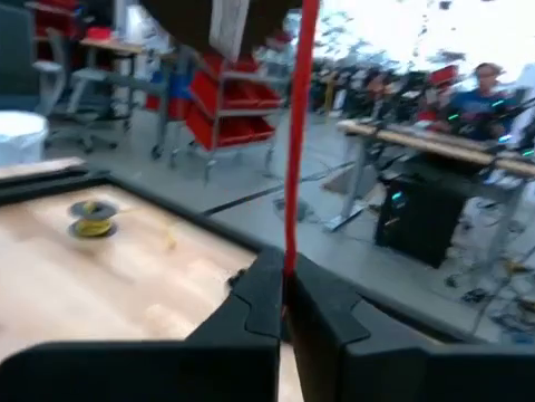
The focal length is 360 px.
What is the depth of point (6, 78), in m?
2.521
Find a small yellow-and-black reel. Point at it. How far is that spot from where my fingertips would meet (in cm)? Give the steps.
Where the fingertips would meet: at (285, 264), depth ≈ 10.9 cm
Small yellow-and-black reel: at (94, 227), depth ≈ 53.1 cm
Ahead = object depth − fingertip depth = 53.1 − 10.9 = 42.2 cm
Right of the fingertips ≈ -24.0 cm
Down from the fingertips ≈ 1.7 cm
Straight-line distance = √(ahead² + right² + down²) = √(42.2² + (-24.0)² + 1.7²) = 48.6 cm
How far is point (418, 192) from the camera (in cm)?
232.0
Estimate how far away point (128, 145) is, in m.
3.811
